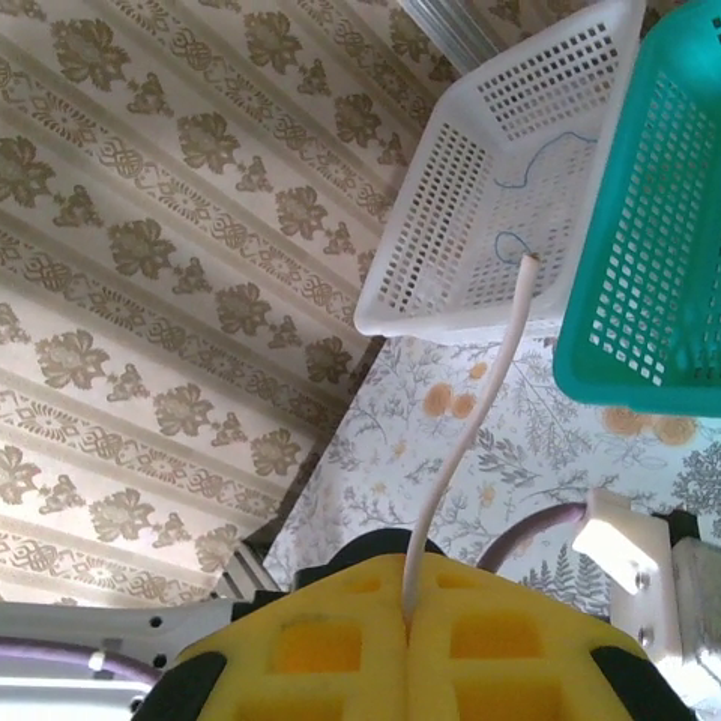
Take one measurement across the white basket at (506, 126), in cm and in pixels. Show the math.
Physical size: about 33.6 cm
Edges: (450, 343), (537, 35)
Apparent size = sqrt((537 - 450)^2 + (343 - 35)^2) = 320 px
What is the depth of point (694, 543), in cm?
19.6
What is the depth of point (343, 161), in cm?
74.8
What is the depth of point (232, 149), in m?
0.672
